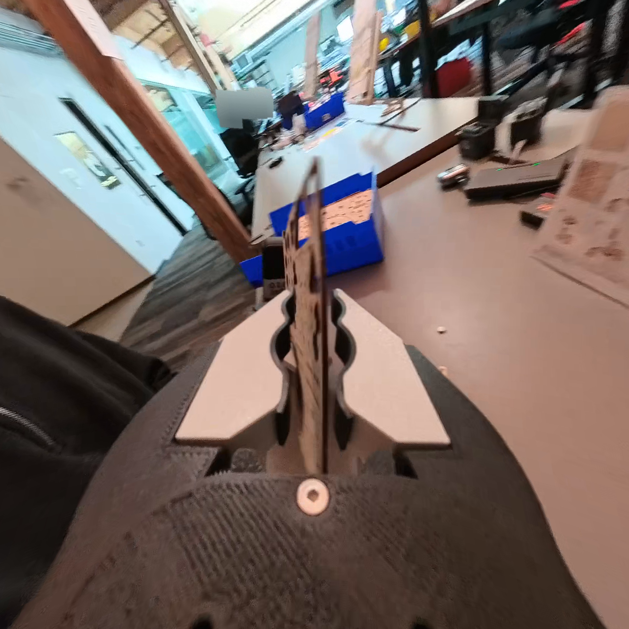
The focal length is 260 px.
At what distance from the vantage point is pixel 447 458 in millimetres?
60

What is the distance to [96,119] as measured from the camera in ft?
13.772

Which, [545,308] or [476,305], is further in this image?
[476,305]

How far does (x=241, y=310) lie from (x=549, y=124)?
1891 mm

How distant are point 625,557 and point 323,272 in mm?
265

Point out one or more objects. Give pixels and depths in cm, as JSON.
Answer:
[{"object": "pale wall", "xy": [34, 112], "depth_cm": 330.1}, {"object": "slanted timber post", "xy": [137, 112], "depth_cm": 143.1}, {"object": "dark-framed door", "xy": [112, 160], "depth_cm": 425.2}, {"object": "floor", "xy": [170, 293], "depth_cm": 318.5}]

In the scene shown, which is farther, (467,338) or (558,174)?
(558,174)

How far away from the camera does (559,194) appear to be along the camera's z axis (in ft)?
0.997

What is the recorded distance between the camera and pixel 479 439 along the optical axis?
6.4cm

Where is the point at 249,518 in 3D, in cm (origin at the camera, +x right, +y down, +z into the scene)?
(-1.1, 3.6, 4.7)

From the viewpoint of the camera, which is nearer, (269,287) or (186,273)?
(269,287)

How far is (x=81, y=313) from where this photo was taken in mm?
3878

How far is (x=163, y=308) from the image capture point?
296.7cm

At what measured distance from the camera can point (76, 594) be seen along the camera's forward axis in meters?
0.041

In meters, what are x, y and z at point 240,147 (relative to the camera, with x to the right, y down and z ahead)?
(-1.018, -2.289, 3.619)

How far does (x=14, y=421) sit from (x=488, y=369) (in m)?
0.454

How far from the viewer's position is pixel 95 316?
4033 millimetres

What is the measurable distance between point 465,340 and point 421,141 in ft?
2.190
